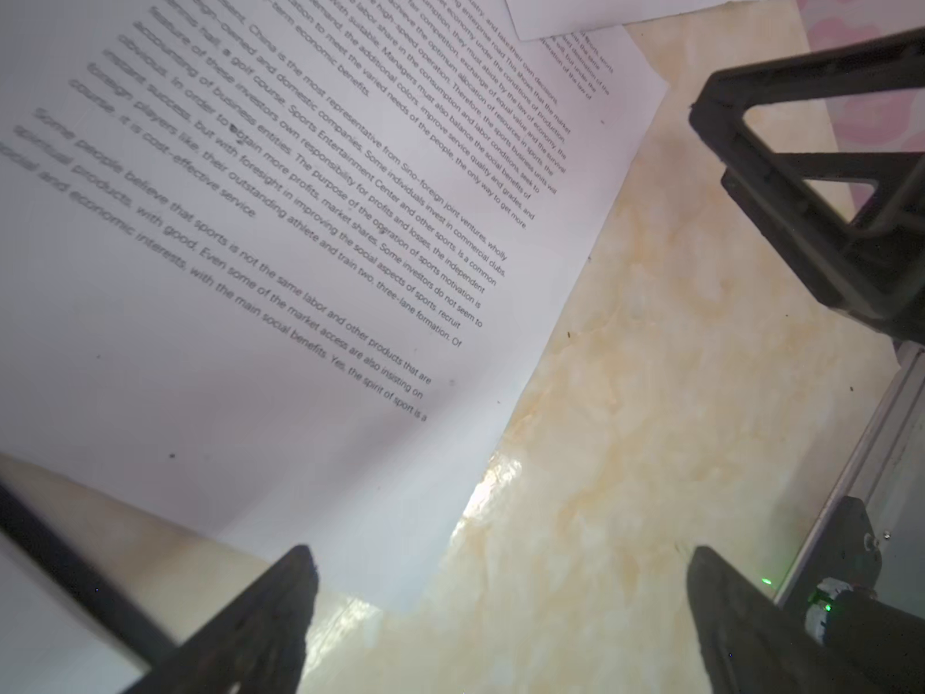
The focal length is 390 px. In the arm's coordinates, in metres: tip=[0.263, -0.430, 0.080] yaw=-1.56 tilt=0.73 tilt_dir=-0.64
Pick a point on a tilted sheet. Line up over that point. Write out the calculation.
Tilted sheet: pixel (228, 270)
Where the gripper would land: (411, 498)
Error right in the picture ≈ -0.064 m
Error up in the picture ≈ 0.079 m
Picture right, in the arm's axes = (cos(yaw), sin(yaw)) = (cos(-1.56), sin(-1.56)) = (0.011, -1.000)
Picture up, in the arm's axes = (-sin(yaw), cos(yaw)) = (1.000, 0.011)
Move = error right * picture right + error up * picture up = -0.064 * (0.011, -1.000) + 0.079 * (1.000, 0.011) = (0.078, 0.065) m
Target = tip + move = (0.263, -0.430) + (0.078, 0.065) = (0.341, -0.365) m
Length of the move = sqrt(0.078^2 + 0.065^2) = 0.102 m
Lined up before moving (within 0.02 m)? 0.102 >= 0.02, so no
